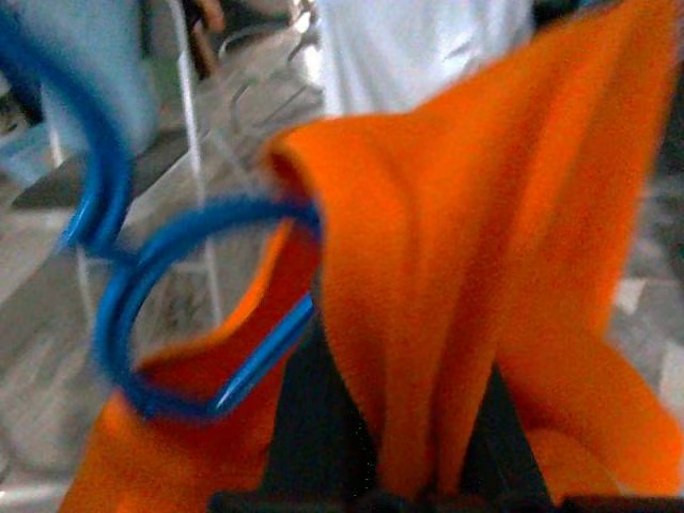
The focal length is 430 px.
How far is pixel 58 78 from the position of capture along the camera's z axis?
0.062 metres

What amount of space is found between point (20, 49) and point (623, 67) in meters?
0.104

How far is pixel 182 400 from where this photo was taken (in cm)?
9.6

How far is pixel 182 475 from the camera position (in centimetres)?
9.3

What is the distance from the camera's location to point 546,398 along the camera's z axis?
0.092 metres

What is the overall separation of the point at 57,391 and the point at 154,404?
114.3 centimetres

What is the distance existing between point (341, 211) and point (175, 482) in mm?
72

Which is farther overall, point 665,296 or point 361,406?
point 665,296

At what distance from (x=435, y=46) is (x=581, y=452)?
0.704m

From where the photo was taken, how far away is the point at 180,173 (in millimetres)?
891

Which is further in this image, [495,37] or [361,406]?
[495,37]

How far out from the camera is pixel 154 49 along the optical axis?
2.866ft

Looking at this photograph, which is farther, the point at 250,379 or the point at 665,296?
the point at 665,296

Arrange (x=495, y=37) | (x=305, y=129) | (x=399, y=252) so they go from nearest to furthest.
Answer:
(x=399, y=252) → (x=305, y=129) → (x=495, y=37)

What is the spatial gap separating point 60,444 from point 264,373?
3.478 ft

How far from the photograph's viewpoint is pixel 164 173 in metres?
0.859

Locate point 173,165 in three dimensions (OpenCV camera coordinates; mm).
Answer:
(-339, -173, 880)

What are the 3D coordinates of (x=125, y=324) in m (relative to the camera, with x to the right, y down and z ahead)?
(-0.041, 0.014, 0.082)

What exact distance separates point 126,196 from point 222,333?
0.141ft

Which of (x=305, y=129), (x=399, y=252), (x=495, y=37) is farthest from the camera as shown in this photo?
(x=495, y=37)

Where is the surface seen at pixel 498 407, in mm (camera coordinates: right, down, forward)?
(22, 22, 61)

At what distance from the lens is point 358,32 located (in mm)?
607

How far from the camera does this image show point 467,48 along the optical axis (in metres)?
0.715
